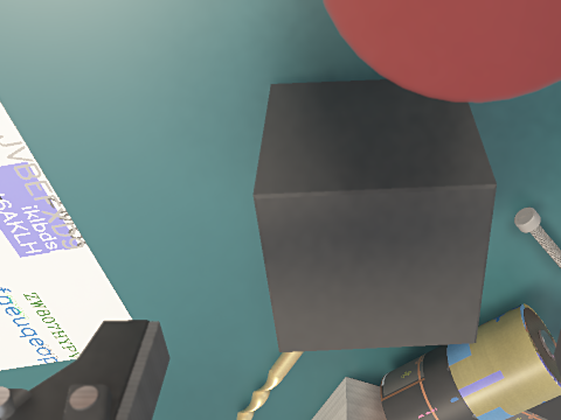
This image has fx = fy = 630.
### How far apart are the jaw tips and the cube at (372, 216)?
1.0in

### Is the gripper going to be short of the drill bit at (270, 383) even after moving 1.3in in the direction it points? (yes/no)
yes

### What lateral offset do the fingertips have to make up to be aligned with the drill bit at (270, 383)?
left 1.4in

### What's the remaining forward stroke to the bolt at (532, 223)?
2.6in

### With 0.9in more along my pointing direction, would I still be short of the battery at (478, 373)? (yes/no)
yes

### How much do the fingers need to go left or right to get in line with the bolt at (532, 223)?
right 2.1in

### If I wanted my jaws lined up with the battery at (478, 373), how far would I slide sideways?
right 1.6in

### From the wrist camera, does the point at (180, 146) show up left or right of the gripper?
left

